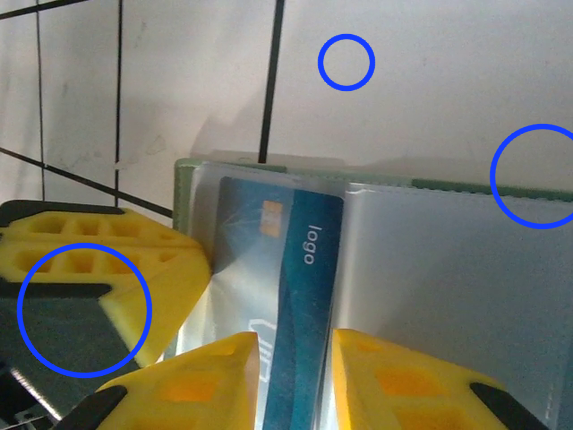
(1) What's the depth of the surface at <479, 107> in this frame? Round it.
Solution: I'd say 8 cm.
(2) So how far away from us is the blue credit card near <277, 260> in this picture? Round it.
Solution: About 11 cm from the camera.
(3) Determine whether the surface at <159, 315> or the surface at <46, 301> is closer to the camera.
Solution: That would be the surface at <46, 301>.
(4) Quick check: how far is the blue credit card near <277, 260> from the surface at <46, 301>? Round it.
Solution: Roughly 6 cm.
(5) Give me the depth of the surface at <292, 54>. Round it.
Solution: Maybe 11 cm.
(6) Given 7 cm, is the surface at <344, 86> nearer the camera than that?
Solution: nope
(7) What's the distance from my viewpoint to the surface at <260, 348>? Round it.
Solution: Roughly 12 cm.
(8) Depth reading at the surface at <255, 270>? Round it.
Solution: 12 cm, roughly.
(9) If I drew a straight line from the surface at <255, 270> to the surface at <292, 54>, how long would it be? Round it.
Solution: Best guess: 7 cm.
